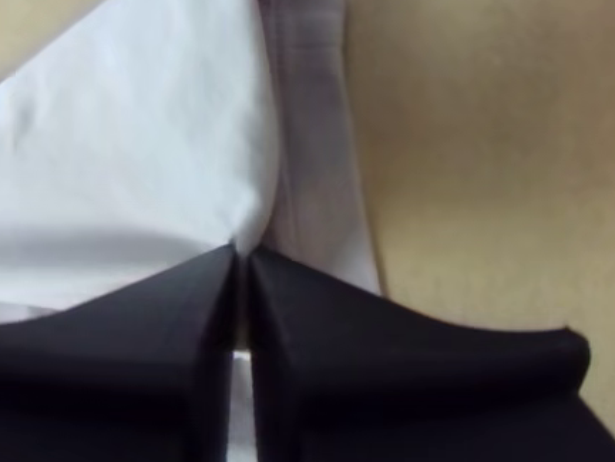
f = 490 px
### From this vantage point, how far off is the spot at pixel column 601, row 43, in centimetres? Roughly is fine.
13 centimetres

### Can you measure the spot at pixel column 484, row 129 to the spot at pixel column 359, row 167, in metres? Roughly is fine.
0.04 metres

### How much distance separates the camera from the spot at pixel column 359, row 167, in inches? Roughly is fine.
5 inches

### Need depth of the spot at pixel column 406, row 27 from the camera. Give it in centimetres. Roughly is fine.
14 centimetres

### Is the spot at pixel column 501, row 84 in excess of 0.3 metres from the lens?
No

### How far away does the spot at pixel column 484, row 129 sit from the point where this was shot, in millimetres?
131 millimetres

